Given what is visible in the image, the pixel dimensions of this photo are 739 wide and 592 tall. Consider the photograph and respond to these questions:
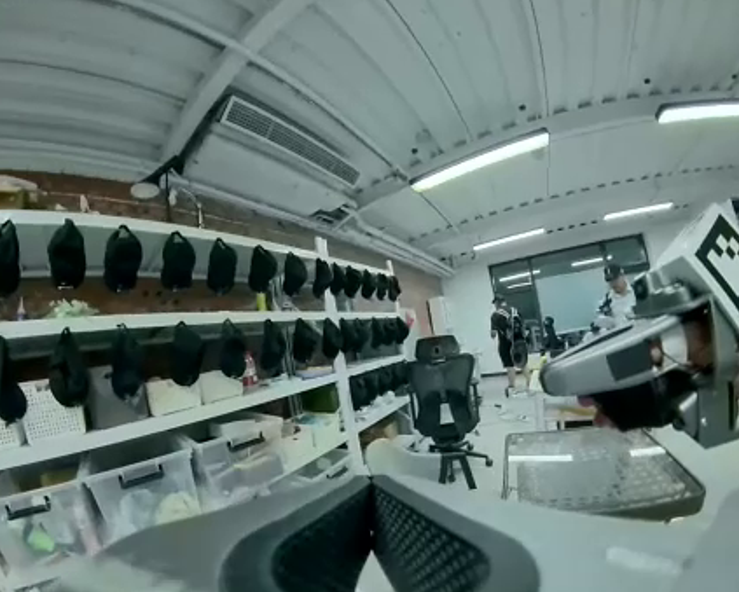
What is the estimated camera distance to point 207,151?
1470 mm

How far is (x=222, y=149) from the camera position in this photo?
4.918 feet

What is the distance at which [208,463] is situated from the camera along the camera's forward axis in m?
0.826

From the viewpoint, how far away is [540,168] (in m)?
2.718

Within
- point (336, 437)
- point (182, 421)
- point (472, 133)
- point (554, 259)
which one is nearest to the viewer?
point (182, 421)

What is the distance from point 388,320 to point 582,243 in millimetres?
4469

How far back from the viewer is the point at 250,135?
1471 mm

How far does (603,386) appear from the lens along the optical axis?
0.142m

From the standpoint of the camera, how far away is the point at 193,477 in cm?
75.8

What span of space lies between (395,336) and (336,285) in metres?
0.781

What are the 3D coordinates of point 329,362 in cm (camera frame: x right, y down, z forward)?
(-27.0, 44.3, 170.4)

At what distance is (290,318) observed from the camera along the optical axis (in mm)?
1458

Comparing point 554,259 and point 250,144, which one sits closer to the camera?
point 250,144

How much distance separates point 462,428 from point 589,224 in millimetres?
4852

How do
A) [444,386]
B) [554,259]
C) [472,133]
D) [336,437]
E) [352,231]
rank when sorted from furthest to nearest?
[554,259] → [352,231] → [472,133] → [444,386] → [336,437]

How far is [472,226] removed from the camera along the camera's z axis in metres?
4.095

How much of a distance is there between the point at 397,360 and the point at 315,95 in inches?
84.62

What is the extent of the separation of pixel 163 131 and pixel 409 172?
2.162 m

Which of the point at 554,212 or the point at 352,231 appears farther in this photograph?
the point at 554,212

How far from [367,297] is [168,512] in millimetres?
1909

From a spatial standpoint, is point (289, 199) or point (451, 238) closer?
point (289, 199)

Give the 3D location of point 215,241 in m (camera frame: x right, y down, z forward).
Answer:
(-0.739, -0.282, 1.173)

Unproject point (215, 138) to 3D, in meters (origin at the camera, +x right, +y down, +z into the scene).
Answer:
(-0.926, -1.005, 1.405)
